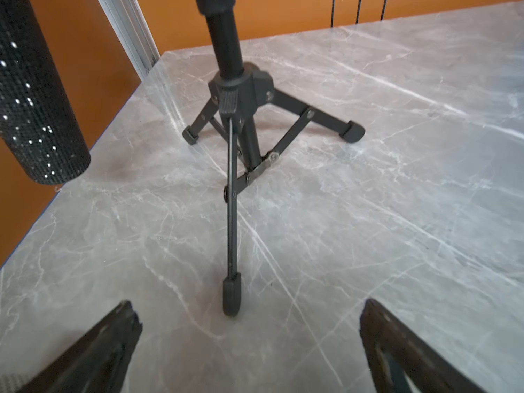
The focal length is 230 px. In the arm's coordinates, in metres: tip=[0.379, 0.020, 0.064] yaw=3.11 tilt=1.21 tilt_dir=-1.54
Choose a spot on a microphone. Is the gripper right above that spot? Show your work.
Microphone: pixel (5, 83)
Spot straight below the gripper: (264, 338)
Gap right in the image ≈ -0.107 m
Gap up in the image ≈ 0.081 m
Image right, in the arm's axes = (cos(yaw), sin(yaw)) = (cos(3.11), sin(3.11)) = (-1.000, 0.032)
Image up, in the arm's axes = (-sin(yaw), cos(yaw)) = (-0.032, -1.000)
Move = gap right × image right + gap up × image up = -0.107 × (-1.000, 0.032) + 0.081 × (-0.032, -1.000) = (0.104, -0.084) m
Target = tip + move = (0.379, 0.020) + (0.104, -0.084) = (0.483, -0.064) m
Length of the move = √(0.104² + (-0.084)²) = 0.134 m
Lined up (within 0.02 m)? 0.134 ≥ 0.02, so no
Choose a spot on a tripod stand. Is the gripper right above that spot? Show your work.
Tripod stand: pixel (250, 94)
Spot straight below the gripper: (264, 338)
Gap right in the image ≈ 0.006 m (measured in the arm's xy plane; from this camera angle, the point appears left of the landing spot)
Gap up in the image ≈ 0.100 m
Image right, in the arm's axes = (cos(yaw), sin(yaw)) = (cos(3.11), sin(3.11)) = (-1.000, 0.032)
Image up, in the arm's axes = (-sin(yaw), cos(yaw)) = (-0.032, -1.000)
Move = gap right × image right + gap up × image up = 0.006 × (-1.000, 0.032) + 0.100 × (-0.032, -1.000) = (-0.009, -0.100) m
Target = tip + move = (0.379, 0.020) + (-0.009, -0.100) = (0.370, -0.080) m
Length of the move = √((-0.009)² + (-0.100)²) = 0.100 m
Lined up (within 0.02 m)? 0.100 ≥ 0.02, so no
